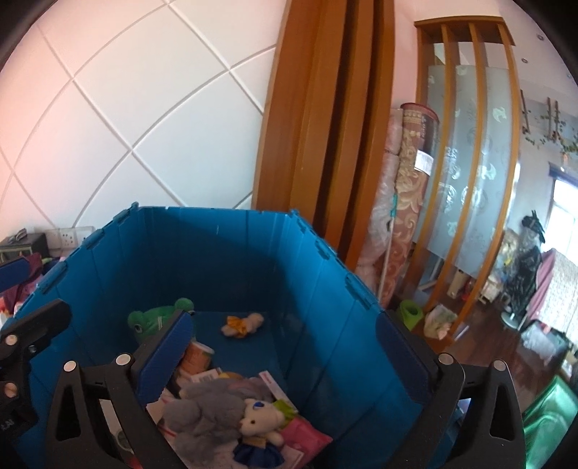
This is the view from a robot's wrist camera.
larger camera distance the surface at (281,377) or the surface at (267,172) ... the surface at (267,172)
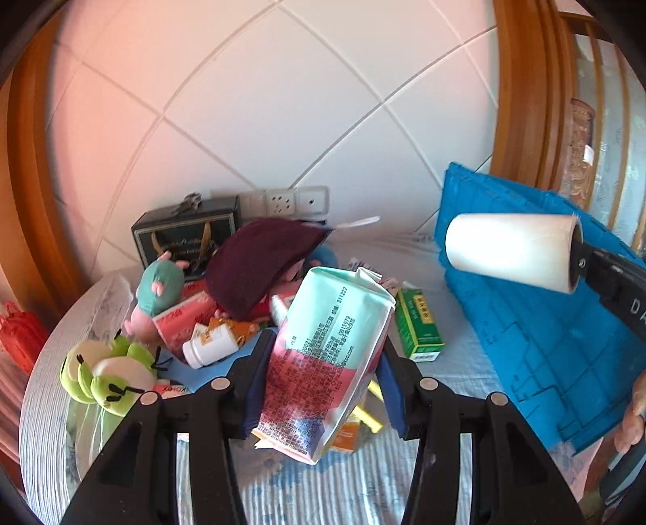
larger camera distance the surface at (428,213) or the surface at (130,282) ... the surface at (428,213)
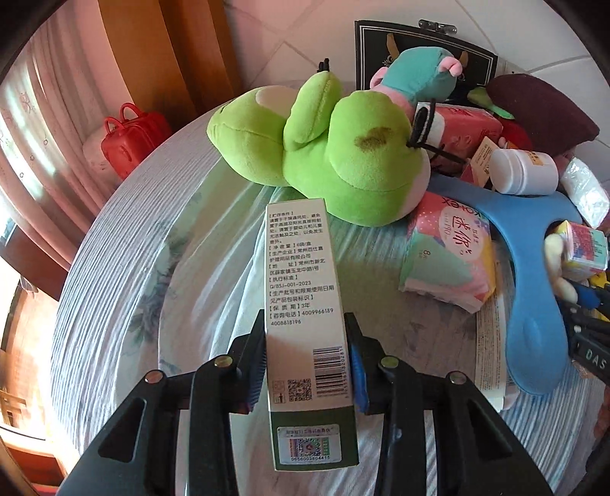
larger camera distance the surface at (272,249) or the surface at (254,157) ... the surface at (254,157)
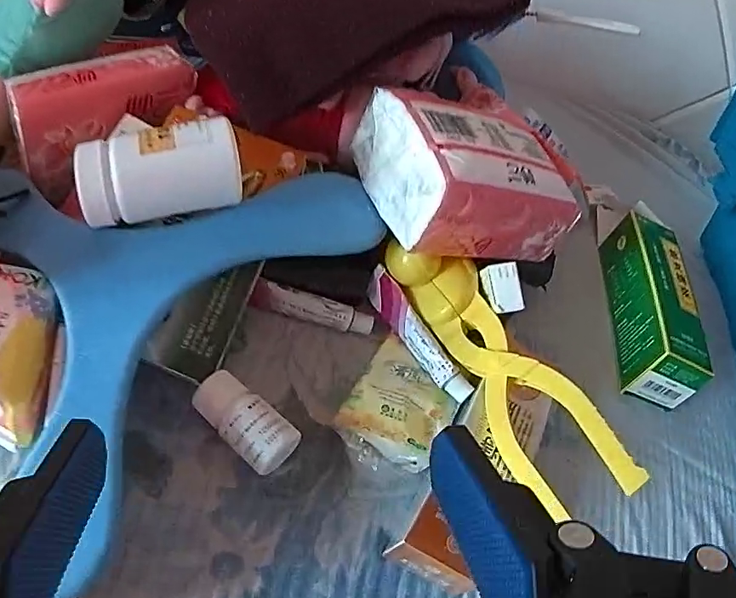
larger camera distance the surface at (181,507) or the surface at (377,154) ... the surface at (377,154)
